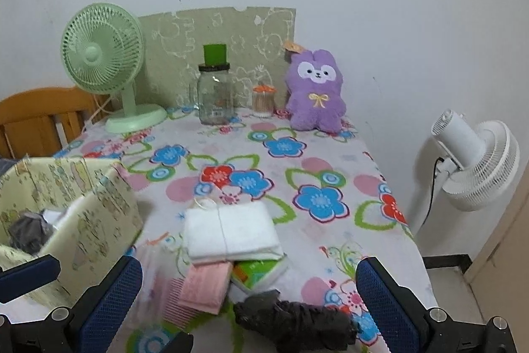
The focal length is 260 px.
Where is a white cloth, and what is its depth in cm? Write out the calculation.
Location: (234, 231)
Edges: (184, 235), (275, 229)
Size in pixels = √((275 - 184)² + (235 - 229)²) = 91 px
Physical size ≈ 8.6 cm
Depth = focal length × physical size / size in pixels = 260 × 8.6 / 91 = 24.6 cm
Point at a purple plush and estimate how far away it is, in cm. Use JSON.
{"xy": [314, 80], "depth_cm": 54.0}
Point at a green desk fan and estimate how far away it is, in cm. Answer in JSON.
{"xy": [102, 42], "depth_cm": 41.3}
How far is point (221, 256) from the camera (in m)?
0.224
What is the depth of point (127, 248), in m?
0.274
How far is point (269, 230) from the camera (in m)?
0.244
